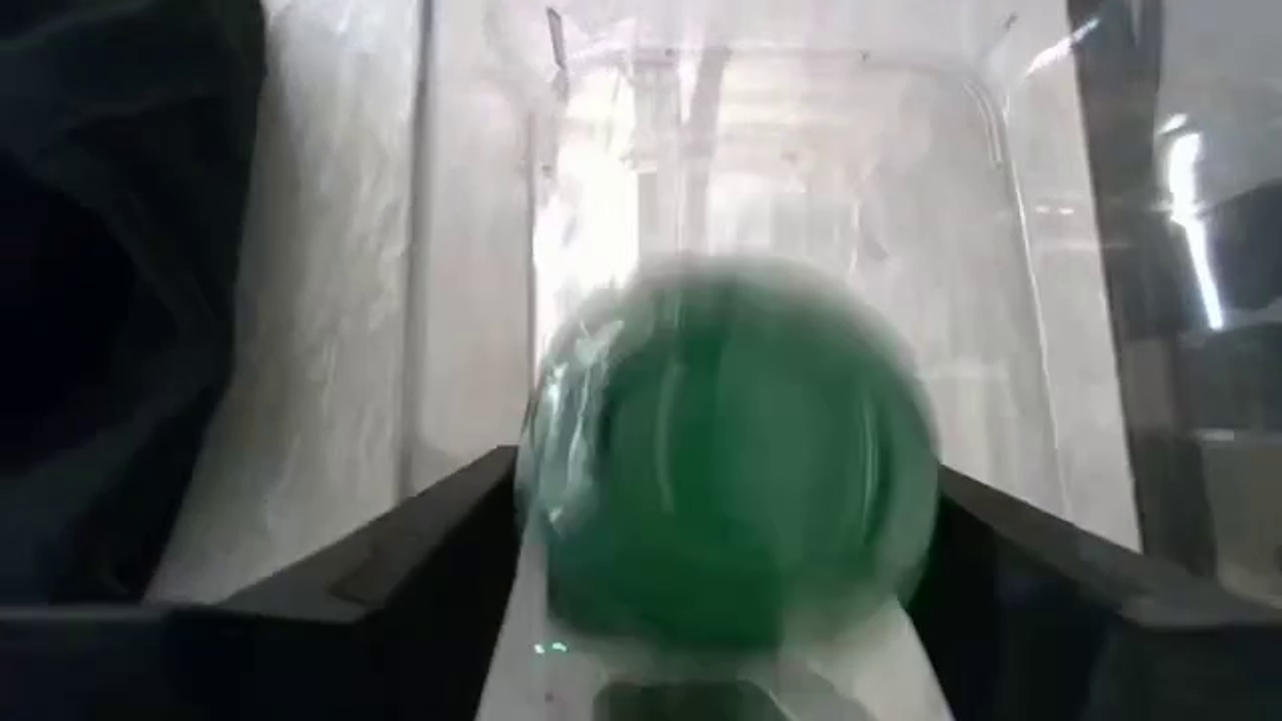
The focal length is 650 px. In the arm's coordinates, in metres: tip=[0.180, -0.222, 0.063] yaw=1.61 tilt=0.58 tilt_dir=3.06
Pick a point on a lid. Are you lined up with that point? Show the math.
Lid: at (732, 461)
Going straight down, the gripper lands at: (705, 479)
Error right in the picture ≈ -0.002 m
Error up in the picture ≈ 0.001 m
Picture right, in the arm's axes = (cos(yaw), sin(yaw)) = (cos(1.61), sin(1.61)) = (-0.039, 0.999)
Picture up, in the arm's axes = (-sin(yaw), cos(yaw)) = (-0.999, -0.039)
Move = error right × picture right + error up × picture up = -0.002 × (-0.039, 0.999) + 0.001 × (-0.999, -0.039) = (-0.001, -0.002) m
Target = tip + move = (0.180, -0.222) + (-0.001, -0.002) = (0.179, -0.224) m
Distance to move = √((-0.001)² + (-0.002)²) = 0.002 m
Lined up (within 0.02 m)? 0.002 < 0.02, so yes
